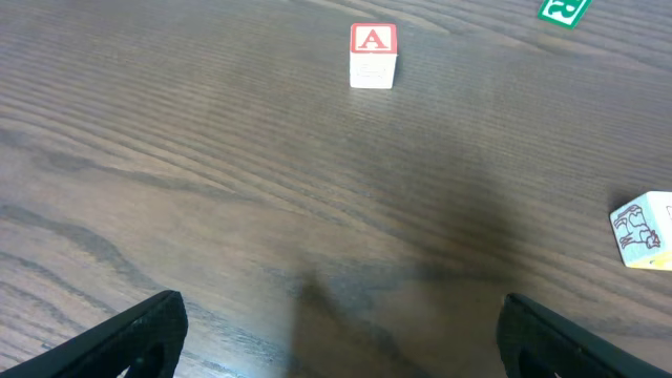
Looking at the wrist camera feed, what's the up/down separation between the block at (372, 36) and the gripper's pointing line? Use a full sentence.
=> The up/down move of the end effector in its own frame that lines it up with the block at (372, 36) is 2.5 in up.
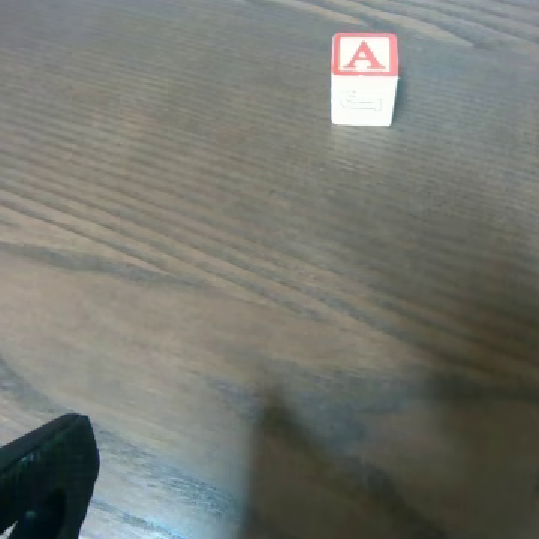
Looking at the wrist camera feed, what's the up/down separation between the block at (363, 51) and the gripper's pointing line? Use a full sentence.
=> The up/down move of the end effector in its own frame that lines it up with the block at (363, 51) is 2.5 in up.
